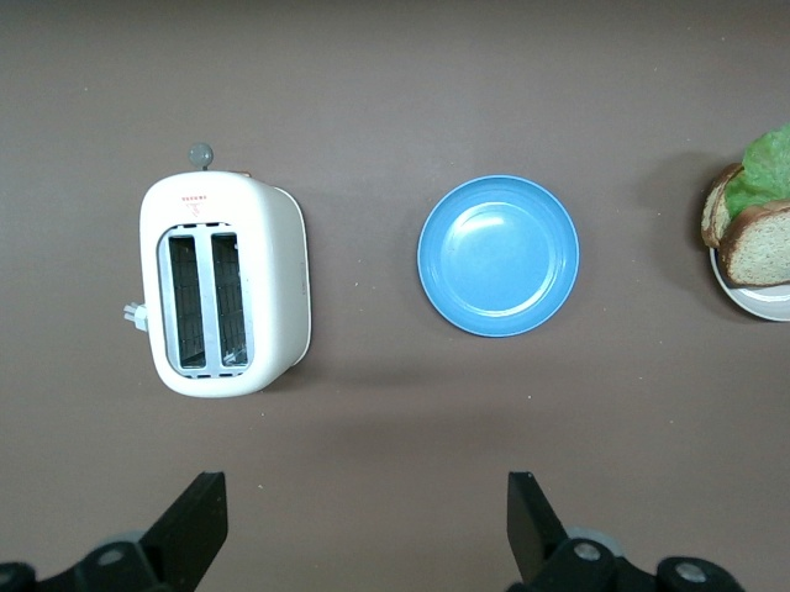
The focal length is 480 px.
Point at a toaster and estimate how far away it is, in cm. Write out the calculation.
Pixel: (224, 315)
Edge pixels: (217, 172), (217, 396)
Span in pixels = 396 - 172 = 224 px
Actual span ~ 21.6 cm
Distance from the camera = focal length * actual span / span in pixels = 480 * 21.6 / 224 = 46.3 cm
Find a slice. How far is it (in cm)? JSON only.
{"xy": [756, 243], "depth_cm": 53.8}
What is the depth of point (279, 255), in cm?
47.7
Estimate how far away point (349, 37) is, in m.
0.586
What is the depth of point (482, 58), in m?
0.587
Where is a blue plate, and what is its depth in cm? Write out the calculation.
Pixel: (498, 253)
Edge pixels: (417, 255), (578, 255)
Span in pixels = 578 - 417 = 161 px
Actual span ~ 19.8 cm
Distance from the camera = focal length * actual span / span in pixels = 480 * 19.8 / 161 = 59.0 cm
